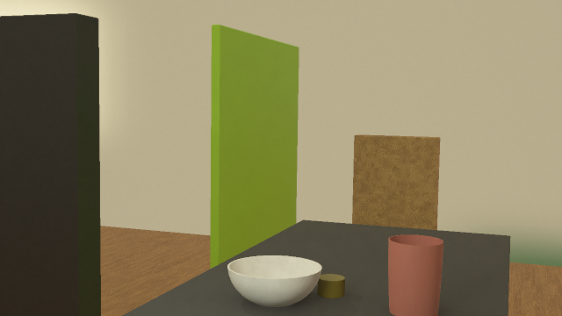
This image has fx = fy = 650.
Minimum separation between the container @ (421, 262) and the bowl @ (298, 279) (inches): 4.4
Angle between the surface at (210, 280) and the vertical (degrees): 90
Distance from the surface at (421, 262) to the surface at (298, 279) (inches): 7.7
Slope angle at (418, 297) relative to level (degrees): 87
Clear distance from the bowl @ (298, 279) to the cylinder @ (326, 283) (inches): 0.5
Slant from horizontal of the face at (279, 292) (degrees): 63
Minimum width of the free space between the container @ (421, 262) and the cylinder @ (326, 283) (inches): 3.6
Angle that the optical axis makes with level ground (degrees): 5
